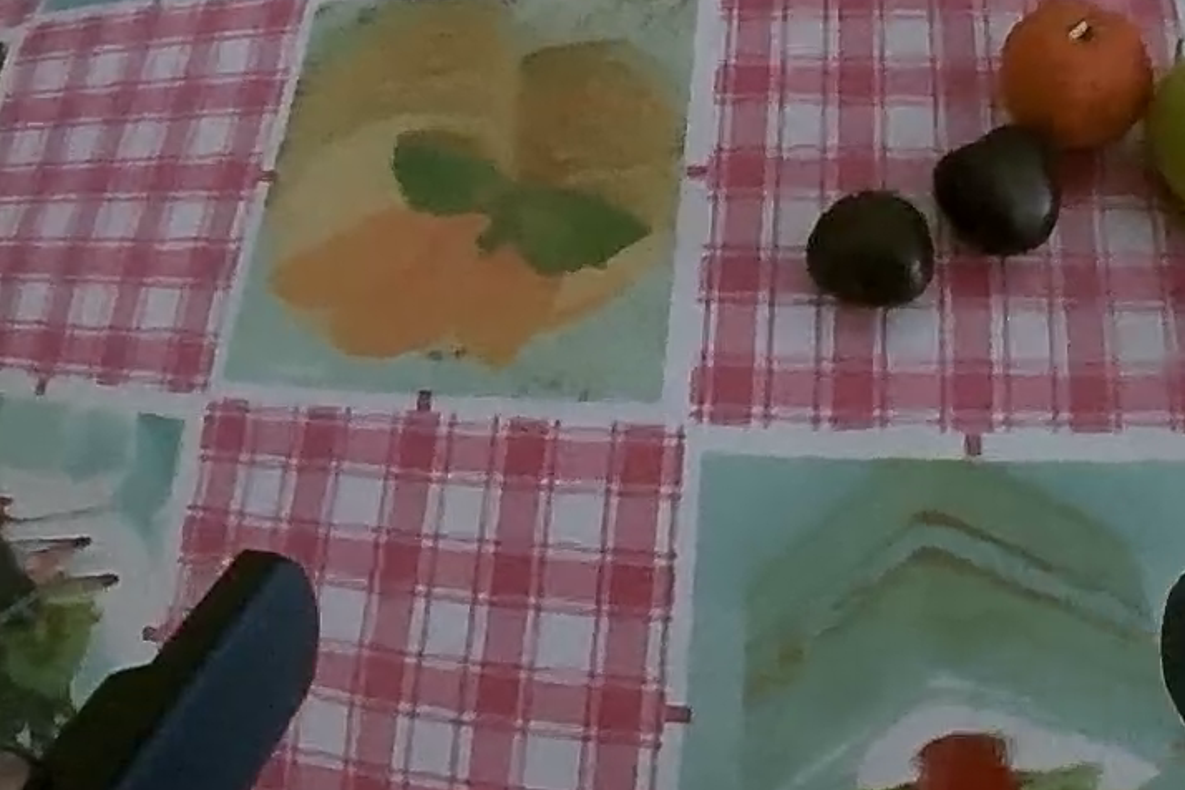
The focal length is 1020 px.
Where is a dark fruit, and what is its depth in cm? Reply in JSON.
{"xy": [865, 249], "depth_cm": 21.1}
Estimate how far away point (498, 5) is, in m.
0.267
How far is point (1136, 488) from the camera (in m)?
0.202
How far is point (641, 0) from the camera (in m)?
0.264
